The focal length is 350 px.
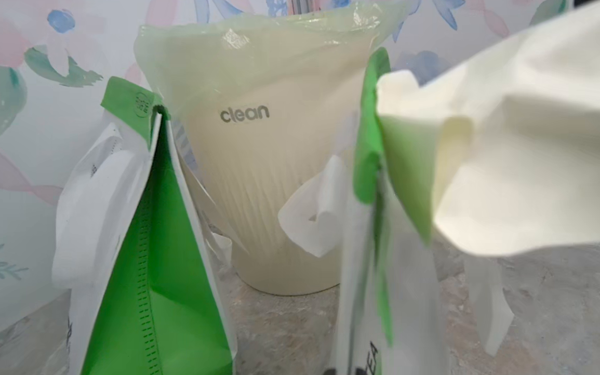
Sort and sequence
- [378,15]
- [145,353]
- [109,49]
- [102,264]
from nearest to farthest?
[102,264]
[145,353]
[378,15]
[109,49]

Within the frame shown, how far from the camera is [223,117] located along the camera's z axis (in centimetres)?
35.3

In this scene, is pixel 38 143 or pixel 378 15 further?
pixel 38 143

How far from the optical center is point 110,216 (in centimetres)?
25.9

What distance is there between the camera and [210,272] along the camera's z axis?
27.3cm

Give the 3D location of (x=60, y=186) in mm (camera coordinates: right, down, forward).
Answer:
(-335, -2, 546)

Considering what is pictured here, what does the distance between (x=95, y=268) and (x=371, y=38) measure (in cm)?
27.6

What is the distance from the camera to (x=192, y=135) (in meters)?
0.39

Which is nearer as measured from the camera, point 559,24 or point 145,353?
point 559,24

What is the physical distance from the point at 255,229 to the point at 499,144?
1.219ft

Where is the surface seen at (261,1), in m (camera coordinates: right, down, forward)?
(-0.076, -0.371, 0.758)

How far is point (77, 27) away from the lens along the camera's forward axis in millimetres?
533

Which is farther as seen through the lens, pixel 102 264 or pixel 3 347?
pixel 3 347

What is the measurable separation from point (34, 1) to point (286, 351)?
1.701ft

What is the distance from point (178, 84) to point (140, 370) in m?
0.23

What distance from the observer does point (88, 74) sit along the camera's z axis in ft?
1.81

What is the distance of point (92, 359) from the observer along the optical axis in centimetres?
25.7

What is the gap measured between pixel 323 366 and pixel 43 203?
0.44 m

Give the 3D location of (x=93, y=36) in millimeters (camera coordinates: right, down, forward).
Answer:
(-293, -206, 549)

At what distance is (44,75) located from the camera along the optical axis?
1.688 ft

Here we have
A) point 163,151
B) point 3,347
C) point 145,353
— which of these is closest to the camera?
point 163,151

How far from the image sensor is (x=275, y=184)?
0.38 m

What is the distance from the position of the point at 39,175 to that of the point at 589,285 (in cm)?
72.3
